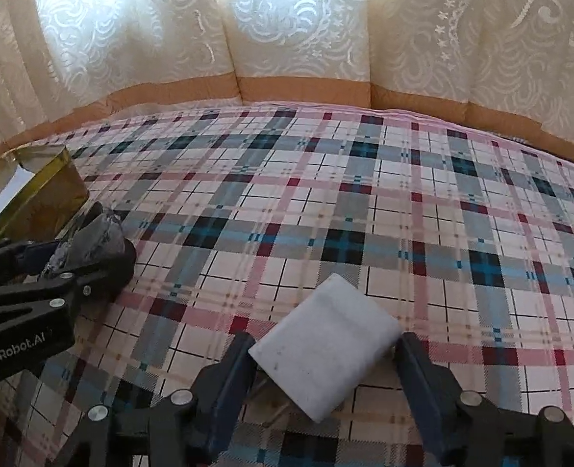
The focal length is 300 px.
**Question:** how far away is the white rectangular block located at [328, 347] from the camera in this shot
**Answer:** Its depth is about 100 millimetres.

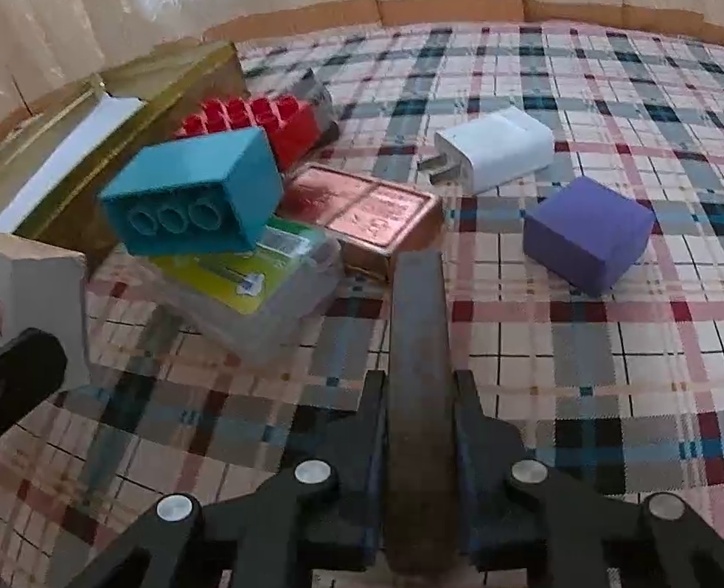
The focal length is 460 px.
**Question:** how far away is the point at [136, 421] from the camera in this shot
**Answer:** Its depth is about 152 millimetres.

